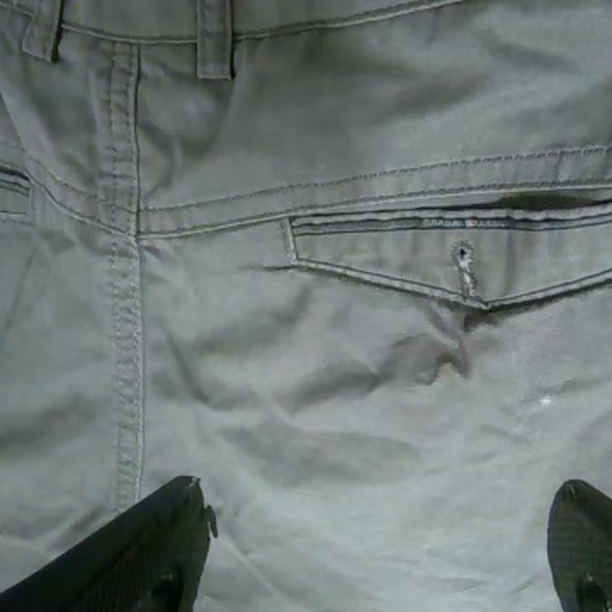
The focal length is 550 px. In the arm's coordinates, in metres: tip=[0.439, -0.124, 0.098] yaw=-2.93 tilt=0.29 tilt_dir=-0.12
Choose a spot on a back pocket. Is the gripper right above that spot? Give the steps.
Back pocket: pixel (521, 230)
Where the gripper would land: (462, 309)
Offset right in the image ≈ 0.017 m
Offset up in the image ≈ 0.029 m
Image right, in the arm's axes = (cos(yaw), sin(yaw)) = (cos(-2.93), sin(-2.93)) = (-0.978, -0.210)
Image up, in the arm's axes = (-sin(yaw), cos(yaw)) = (0.210, -0.978)
Move = offset right · image right + offset up · image up = 0.017 · (-0.978, -0.210) + 0.029 · (0.210, -0.978) = (-0.011, -0.032) m
Goal = tip + move = (0.439, -0.124) + (-0.011, -0.032) = (0.428, -0.156) m
Distance to move = √((-0.011)² + (-0.032)²) = 0.034 m
Lined up (within 0.02 m)? 0.034 ≥ 0.02, so no
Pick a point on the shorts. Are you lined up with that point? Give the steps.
Shorts: pixel (432, 340)
Where the gripper would land: (462, 309)
Offset right in the image ≈ -0.010 m
Offset up in the image ≈ -0.013 m
Image right, in the arm's axes = (cos(yaw), sin(yaw)) = (cos(-2.93), sin(-2.93)) = (-0.978, -0.210)
Image up, in the arm's axes = (-sin(yaw), cos(yaw)) = (0.210, -0.978)
Move = offset right · image right + offset up · image up = -0.010 · (-0.978, -0.210) + (-0.013) · (0.210, -0.978) = (0.007, 0.015) m
Goal = tip + move = (0.439, -0.124) + (0.007, 0.015) = (0.446, -0.109) m
Distance to move = √(0.007² + 0.015²) = 0.017 m
Lined up (within 0.02 m)? 0.017 < 0.02, so yes
